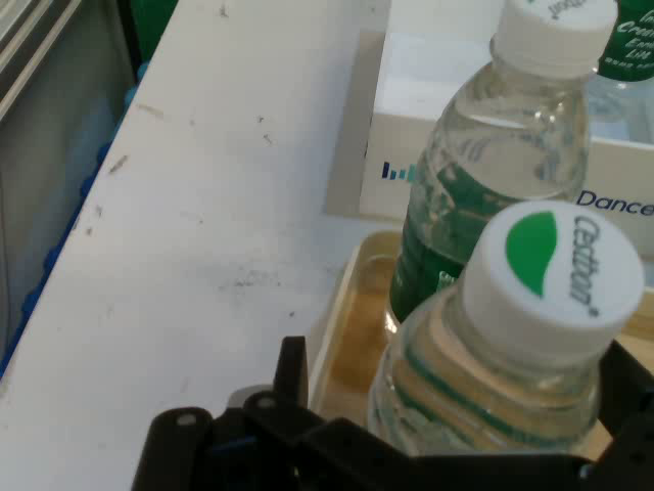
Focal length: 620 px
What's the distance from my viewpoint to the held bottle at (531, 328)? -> The camera is 11.7 centimetres from the held bottle at (531, 328).
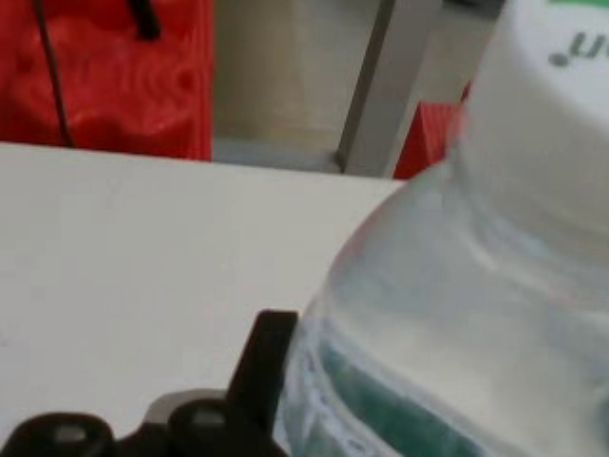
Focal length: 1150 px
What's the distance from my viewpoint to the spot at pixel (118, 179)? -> The camera is 58.6 centimetres from the spot at pixel (118, 179).
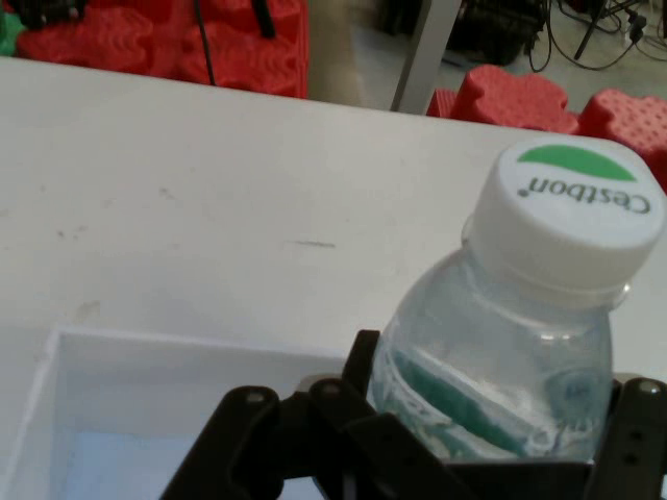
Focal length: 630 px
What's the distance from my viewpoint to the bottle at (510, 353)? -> The camera is 14.3 centimetres from the bottle at (510, 353).
